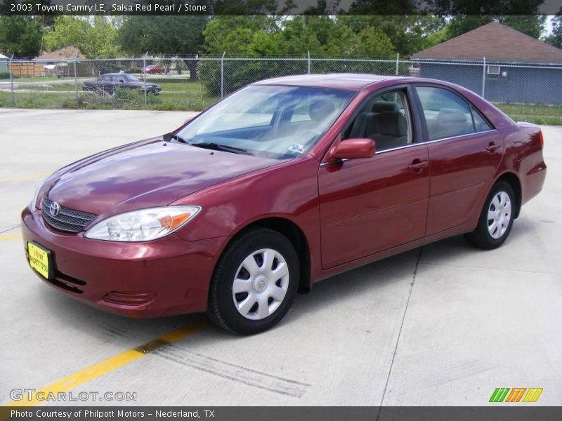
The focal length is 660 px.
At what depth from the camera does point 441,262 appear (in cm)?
577

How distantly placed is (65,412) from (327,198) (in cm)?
206

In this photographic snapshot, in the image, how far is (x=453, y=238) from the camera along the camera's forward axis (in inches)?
255

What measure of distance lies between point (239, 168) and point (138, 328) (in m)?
1.22

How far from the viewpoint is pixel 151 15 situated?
4934 cm

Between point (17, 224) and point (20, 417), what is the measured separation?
3.78m

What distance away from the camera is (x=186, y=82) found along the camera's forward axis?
28.5m

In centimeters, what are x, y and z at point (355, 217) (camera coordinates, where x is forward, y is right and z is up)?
(457, 52, -5)

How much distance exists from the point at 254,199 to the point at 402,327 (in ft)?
4.38

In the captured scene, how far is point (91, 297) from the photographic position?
150 inches

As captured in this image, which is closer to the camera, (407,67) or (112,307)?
(112,307)

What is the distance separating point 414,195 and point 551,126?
15.0 metres

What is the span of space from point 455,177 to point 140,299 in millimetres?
2853

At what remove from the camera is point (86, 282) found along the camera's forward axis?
12.5ft

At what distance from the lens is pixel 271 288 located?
4.13 metres

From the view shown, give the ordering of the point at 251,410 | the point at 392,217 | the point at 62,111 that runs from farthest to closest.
the point at 62,111, the point at 392,217, the point at 251,410

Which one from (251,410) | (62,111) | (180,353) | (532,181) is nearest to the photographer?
(251,410)

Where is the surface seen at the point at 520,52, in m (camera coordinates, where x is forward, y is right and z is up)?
(33.69, 12.28, 8.10)

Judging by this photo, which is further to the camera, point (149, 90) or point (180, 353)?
point (149, 90)

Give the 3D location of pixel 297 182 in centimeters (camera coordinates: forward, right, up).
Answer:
(421, 11, 18)

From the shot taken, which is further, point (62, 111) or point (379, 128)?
point (62, 111)

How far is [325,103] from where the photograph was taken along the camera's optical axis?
4.87 meters

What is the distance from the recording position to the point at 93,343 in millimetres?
4000
